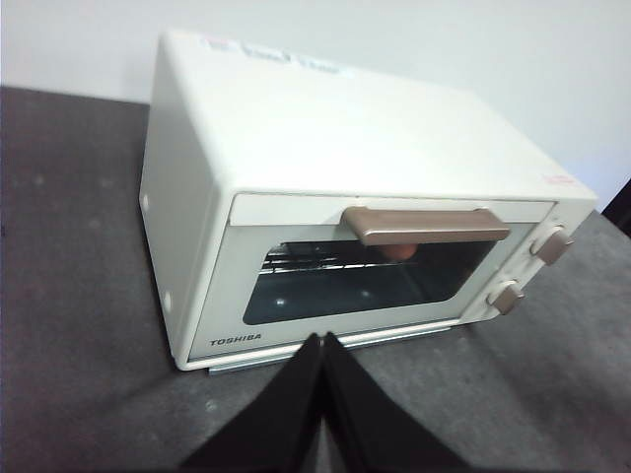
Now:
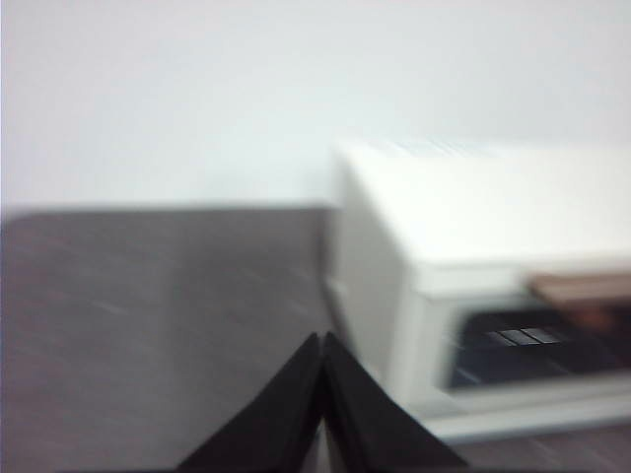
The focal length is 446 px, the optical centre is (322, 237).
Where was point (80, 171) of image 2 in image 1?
out of view
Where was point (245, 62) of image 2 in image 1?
out of view
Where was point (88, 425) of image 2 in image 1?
out of view
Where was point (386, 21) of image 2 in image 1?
out of view
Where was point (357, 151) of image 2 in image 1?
[183, 41]
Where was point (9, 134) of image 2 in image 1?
out of view
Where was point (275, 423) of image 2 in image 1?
on the gripper
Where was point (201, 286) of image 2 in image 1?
out of view
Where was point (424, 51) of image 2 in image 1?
out of view
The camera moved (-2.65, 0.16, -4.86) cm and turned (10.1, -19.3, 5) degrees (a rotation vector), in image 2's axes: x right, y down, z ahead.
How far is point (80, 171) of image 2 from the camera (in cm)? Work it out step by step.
In image 1: out of view, so can't triangulate
Depth by eye ≈ 68.5 cm
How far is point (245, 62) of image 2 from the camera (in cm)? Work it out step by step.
In image 1: out of view, so can't triangulate
Depth by eye ≈ 64.8 cm
